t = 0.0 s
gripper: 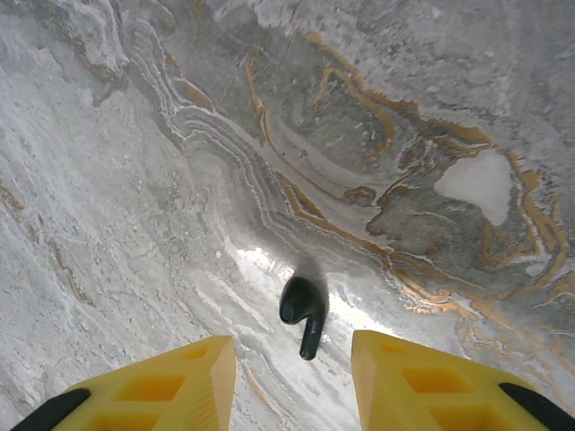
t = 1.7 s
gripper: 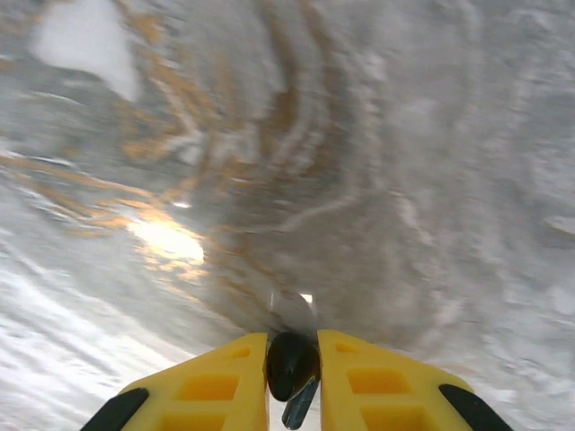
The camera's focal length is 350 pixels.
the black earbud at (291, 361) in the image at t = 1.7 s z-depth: 87 millimetres
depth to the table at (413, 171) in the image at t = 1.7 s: 79 millimetres
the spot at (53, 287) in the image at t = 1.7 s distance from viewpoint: 92 millimetres
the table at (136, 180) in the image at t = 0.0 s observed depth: 135 millimetres
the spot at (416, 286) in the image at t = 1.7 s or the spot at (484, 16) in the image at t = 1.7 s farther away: the spot at (416, 286) in the image at t = 1.7 s
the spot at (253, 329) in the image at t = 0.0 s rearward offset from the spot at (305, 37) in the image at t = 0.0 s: 32 millimetres
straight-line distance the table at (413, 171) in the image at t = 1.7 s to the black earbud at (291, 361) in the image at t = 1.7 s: 54 millimetres
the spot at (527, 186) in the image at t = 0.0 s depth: 96 millimetres
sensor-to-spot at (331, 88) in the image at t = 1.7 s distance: 73 millimetres
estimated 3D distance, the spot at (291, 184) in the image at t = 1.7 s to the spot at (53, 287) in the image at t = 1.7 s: 69 millimetres
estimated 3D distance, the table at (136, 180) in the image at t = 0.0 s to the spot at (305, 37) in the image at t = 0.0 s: 81 millimetres
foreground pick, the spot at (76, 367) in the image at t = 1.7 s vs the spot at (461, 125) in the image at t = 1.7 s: the spot at (461, 125) in the image at t = 1.7 s
